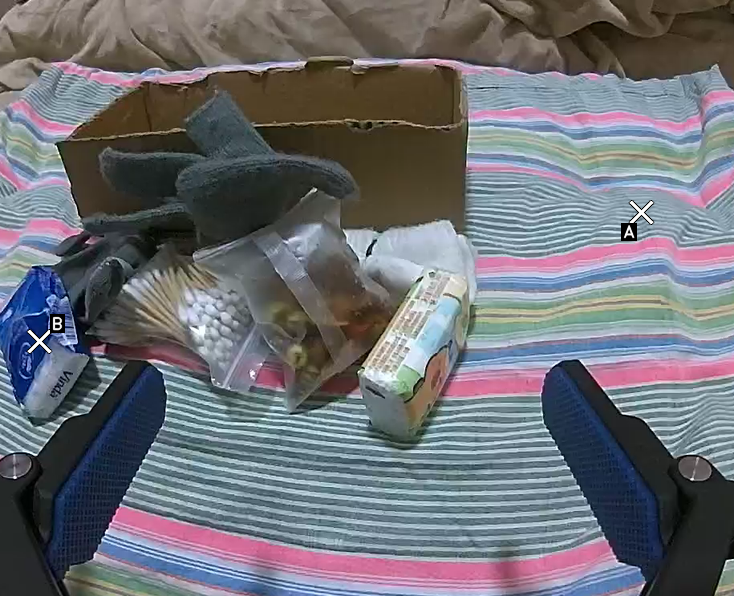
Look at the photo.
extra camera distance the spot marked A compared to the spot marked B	7.8 cm
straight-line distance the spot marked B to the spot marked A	36.5 cm
